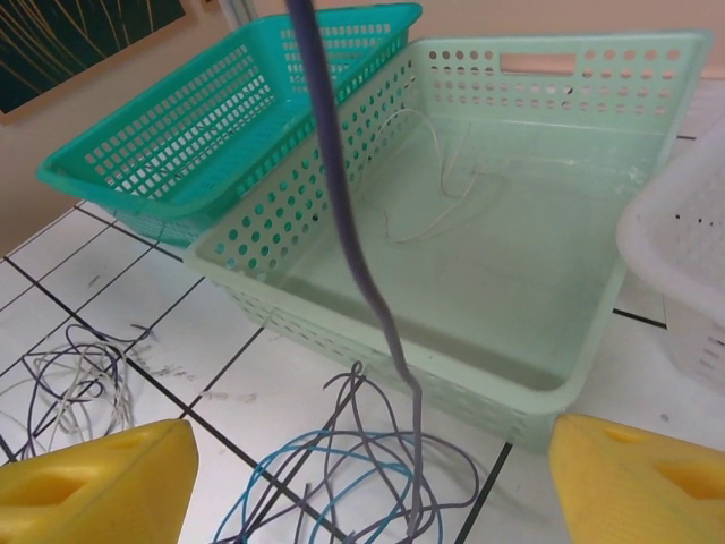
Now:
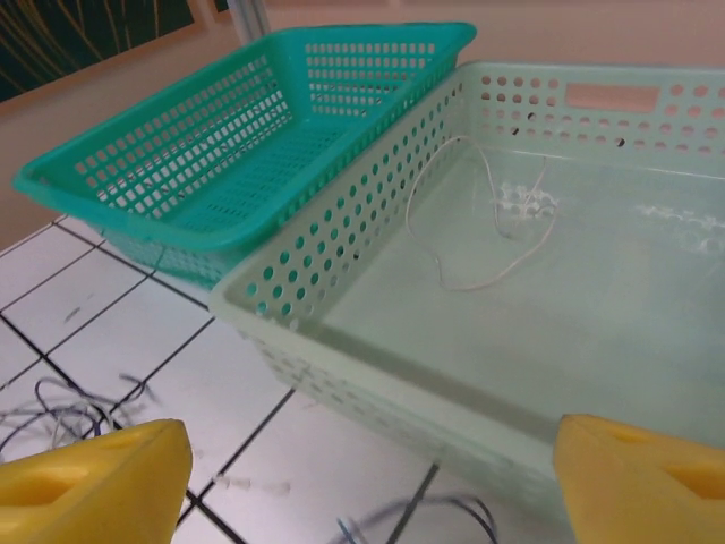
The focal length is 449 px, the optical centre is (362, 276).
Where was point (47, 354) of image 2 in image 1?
[75, 312]
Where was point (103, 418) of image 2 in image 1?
[119, 357]
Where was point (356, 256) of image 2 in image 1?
[315, 218]
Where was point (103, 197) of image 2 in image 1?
[110, 182]
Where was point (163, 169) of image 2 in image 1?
[160, 154]
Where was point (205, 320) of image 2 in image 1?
[197, 278]
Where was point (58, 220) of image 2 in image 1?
[78, 204]
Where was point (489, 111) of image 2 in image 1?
[439, 83]
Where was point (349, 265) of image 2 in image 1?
[309, 226]
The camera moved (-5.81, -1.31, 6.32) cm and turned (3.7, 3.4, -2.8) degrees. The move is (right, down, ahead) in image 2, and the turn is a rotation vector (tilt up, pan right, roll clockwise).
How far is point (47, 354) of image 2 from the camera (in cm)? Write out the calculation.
In image 1: (75, 312)
Lens distortion: small
Without the rotation = (75, 312) rotated by (-3.7, -3.4, 2.8) degrees = (32, 328)
Disparity in y = 328 - 354 = -26 px
Pixels from centre = 328 - 276 = 52 px
Depth = (focal length · move down - pixels from centre · move ahead) / disparity = (449 · (-1.31) - 52 · 6.32) / (-26) = (-588.19 - 328.64) / (-26) = -916.83 / (-26) = 35.3 cm
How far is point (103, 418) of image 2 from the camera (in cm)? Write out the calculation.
In image 1: (119, 357)
Lens distortion: small
Without the rotation = (119, 357) rotated by (-3.7, -3.4, 2.8) degrees = (75, 377)
Disparity in y = 377 - 418 = -41 px
Pixels from centre = 377 - 276 = 101 px
Depth = (focal length · move down - pixels from centre · move ahead) / disparity = (449 · (-1.31) - 101 · 6.32) / (-41) = (-588.19 - 638.32) / (-41) = -1226.51 / (-41) = 29.9 cm
